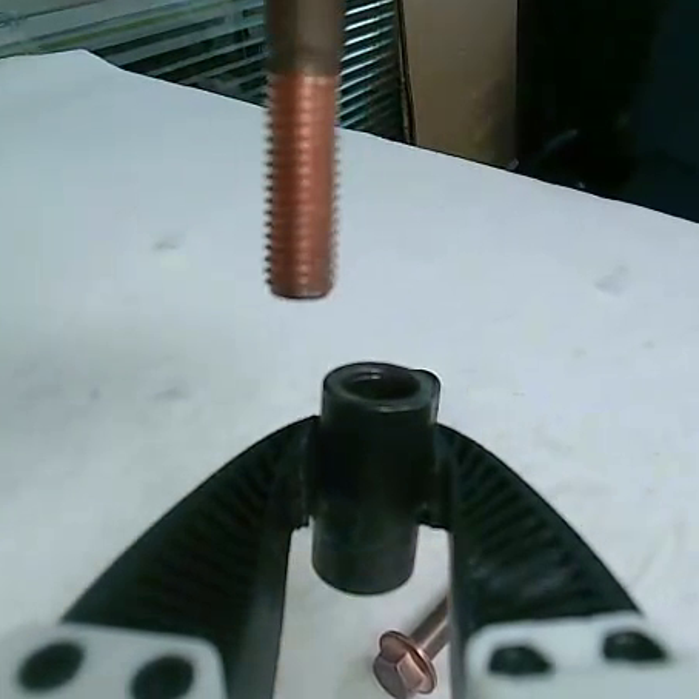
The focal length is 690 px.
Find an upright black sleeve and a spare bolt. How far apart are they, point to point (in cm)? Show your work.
Upright black sleeve: at (373, 476), depth ≈ 11.8 cm
Spare bolt: at (408, 659), depth ≈ 19.9 cm
Gap in the image plane ≈ 6.9 cm
Depth gap = 19.9 - 11.8 = 8.1 cm
Straight-line distance = sqrt(gap in the image plane^2 + depth gap^2) = sqrt(6.9^2 + 8.1^2) = 10.6 cm
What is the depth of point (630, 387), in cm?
31.6
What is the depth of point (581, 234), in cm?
43.1
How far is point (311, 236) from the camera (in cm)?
8.6
